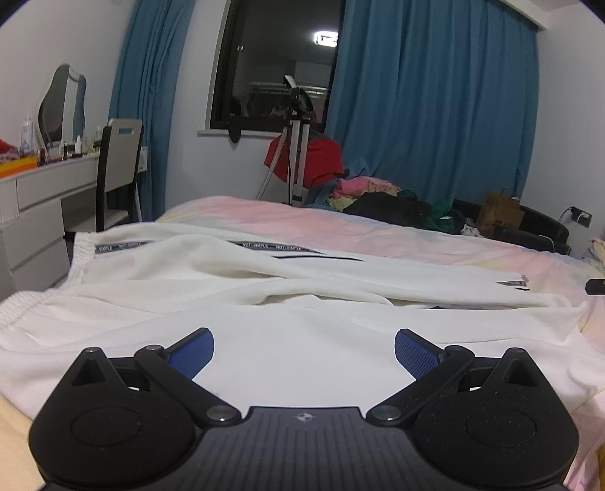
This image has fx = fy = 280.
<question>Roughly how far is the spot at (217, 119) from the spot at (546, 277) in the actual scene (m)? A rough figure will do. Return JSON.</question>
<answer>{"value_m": 2.2}</answer>
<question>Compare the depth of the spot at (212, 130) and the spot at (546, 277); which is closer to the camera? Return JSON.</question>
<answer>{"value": "spot at (546, 277)"}</answer>
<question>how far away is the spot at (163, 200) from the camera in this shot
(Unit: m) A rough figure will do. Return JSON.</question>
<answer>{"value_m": 2.0}</answer>
